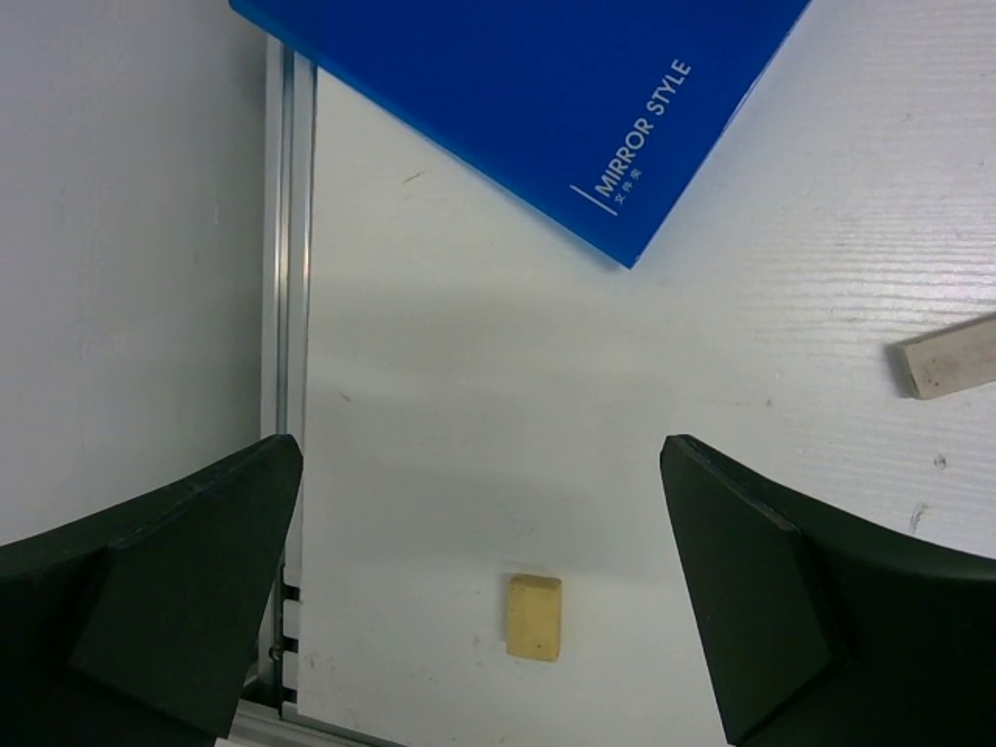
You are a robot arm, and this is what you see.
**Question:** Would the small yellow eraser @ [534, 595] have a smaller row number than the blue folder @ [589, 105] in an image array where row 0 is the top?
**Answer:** no

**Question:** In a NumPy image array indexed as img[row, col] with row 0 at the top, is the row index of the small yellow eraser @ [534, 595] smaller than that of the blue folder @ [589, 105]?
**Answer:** no

